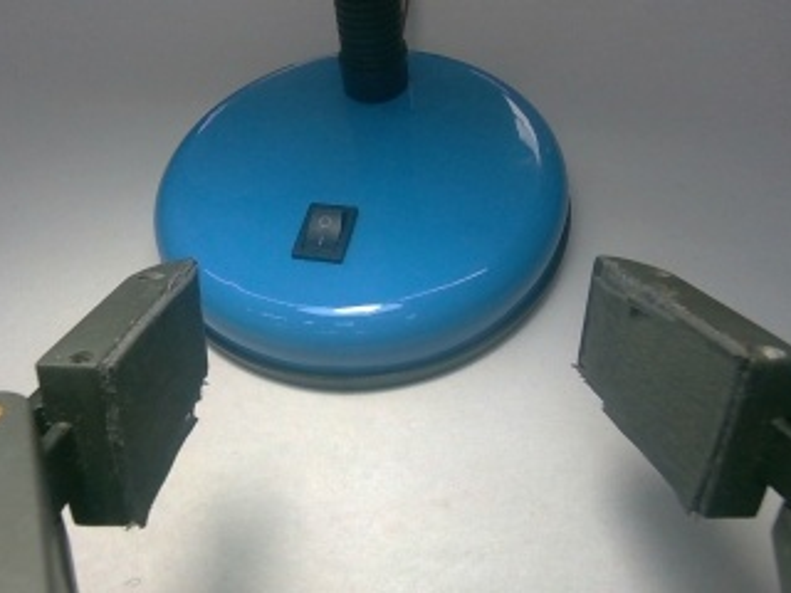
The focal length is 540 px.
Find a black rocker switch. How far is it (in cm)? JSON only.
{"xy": [325, 233], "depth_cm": 15.8}
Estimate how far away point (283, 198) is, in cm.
17.0
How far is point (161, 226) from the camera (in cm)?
17.3
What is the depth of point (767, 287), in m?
0.161
